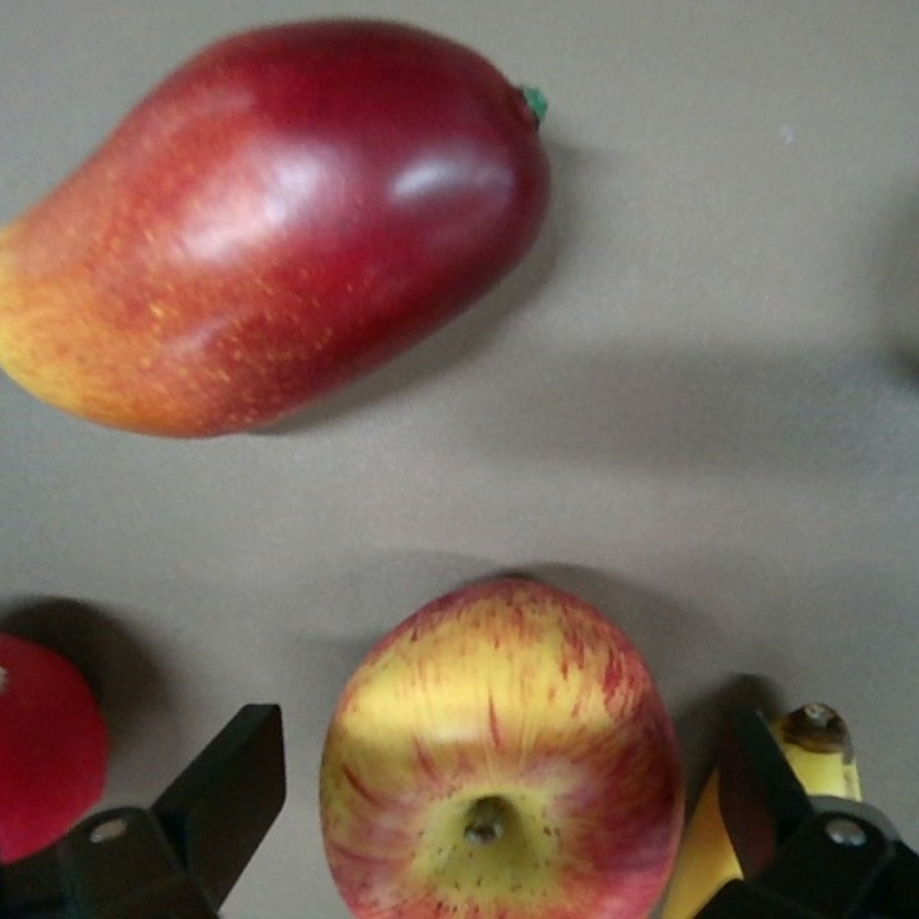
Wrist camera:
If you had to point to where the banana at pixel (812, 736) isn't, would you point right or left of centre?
Left.
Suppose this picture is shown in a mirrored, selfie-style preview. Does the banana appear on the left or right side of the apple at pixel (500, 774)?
Left.
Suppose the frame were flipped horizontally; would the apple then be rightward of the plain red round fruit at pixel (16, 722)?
No.
